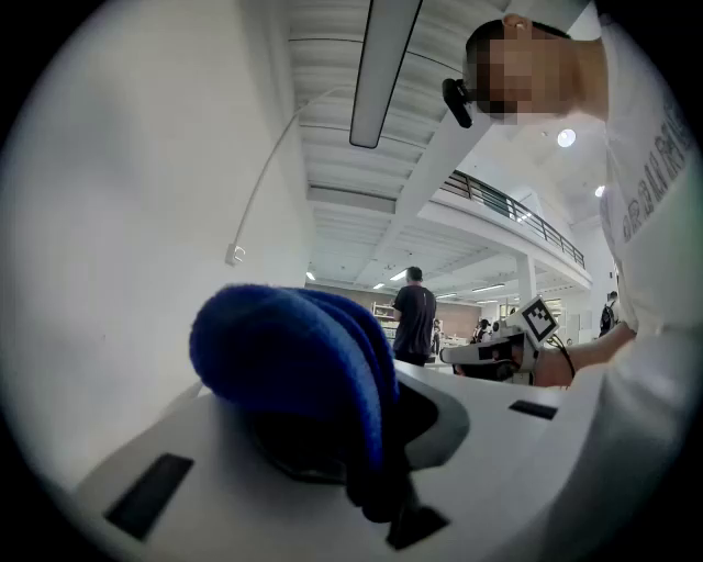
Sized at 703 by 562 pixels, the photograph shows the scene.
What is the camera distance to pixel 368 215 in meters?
2.391

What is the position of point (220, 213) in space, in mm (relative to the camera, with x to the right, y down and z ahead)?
(-555, -284, 566)

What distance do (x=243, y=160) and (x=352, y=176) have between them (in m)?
1.300

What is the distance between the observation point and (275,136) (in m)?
0.789

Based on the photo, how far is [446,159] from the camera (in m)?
1.025

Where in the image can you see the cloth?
(291, 352)

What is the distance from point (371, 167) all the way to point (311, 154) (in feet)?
2.032

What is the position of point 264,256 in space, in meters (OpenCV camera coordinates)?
(-0.610, -0.168, 1.075)

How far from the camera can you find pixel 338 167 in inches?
60.45

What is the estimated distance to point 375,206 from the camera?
1.885 metres

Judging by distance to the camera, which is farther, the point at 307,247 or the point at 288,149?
the point at 307,247

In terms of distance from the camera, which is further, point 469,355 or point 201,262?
point 201,262

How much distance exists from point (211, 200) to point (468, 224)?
2.543m

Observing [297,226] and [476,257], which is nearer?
[297,226]

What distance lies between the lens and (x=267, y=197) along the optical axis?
3.087ft

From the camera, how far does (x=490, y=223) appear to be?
1.928 metres

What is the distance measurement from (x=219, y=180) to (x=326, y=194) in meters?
1.515

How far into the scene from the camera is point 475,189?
89.89 inches
